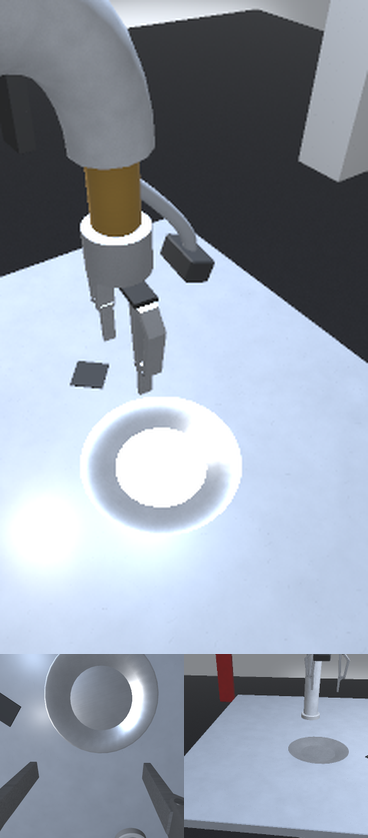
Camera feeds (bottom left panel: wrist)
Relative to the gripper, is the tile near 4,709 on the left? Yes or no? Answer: Yes.
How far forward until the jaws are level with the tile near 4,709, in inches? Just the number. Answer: 8.9
